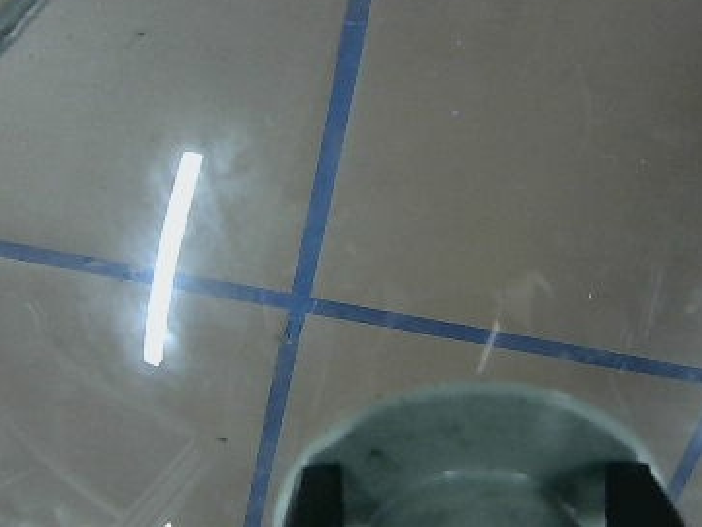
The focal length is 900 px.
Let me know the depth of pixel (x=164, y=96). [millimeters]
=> 396 millimetres.
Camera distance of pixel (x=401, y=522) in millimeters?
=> 141 millimetres.
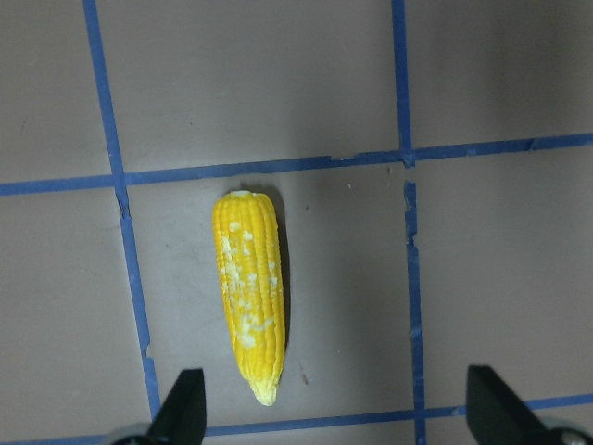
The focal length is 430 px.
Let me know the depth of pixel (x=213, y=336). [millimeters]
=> 358 millimetres.
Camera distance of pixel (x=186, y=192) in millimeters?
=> 336 millimetres.
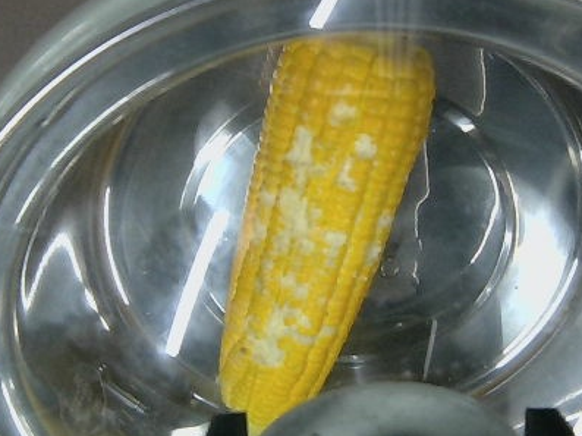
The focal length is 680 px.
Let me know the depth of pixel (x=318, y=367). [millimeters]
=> 245 millimetres.
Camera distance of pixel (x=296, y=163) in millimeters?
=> 204 millimetres.
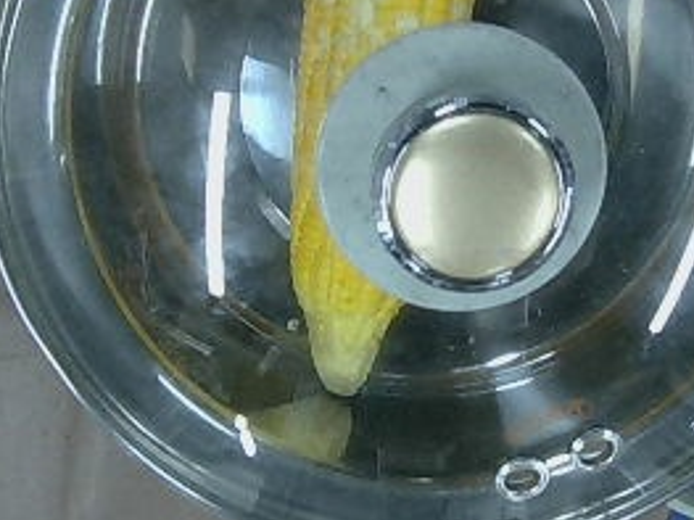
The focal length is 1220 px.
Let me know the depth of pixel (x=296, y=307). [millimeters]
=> 417 millimetres.
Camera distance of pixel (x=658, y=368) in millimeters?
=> 364 millimetres.
